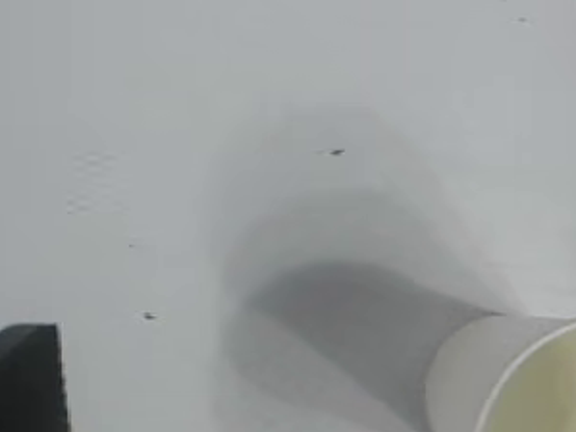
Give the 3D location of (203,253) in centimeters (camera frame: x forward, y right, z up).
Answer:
(30.4, -2.5, -1.1)

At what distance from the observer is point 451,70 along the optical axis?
316mm

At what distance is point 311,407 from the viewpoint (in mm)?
309

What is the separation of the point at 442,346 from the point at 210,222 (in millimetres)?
83

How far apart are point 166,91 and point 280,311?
75mm

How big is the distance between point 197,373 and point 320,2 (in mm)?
119

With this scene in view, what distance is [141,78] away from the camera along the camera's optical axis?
302 millimetres

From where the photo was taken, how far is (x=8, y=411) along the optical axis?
110 mm

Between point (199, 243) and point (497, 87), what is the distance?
10.8 centimetres

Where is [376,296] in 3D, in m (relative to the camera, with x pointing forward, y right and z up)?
(0.313, 0.028, -0.025)

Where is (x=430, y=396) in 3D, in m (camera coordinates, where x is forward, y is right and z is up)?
(0.302, 0.043, -0.054)

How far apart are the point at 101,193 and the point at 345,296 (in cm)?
8.0

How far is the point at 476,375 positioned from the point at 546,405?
6.9cm

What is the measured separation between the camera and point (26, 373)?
0.373 feet

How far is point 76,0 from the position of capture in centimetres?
29.9

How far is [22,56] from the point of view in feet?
0.974

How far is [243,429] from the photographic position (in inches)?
12.05

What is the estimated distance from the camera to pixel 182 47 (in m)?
0.304
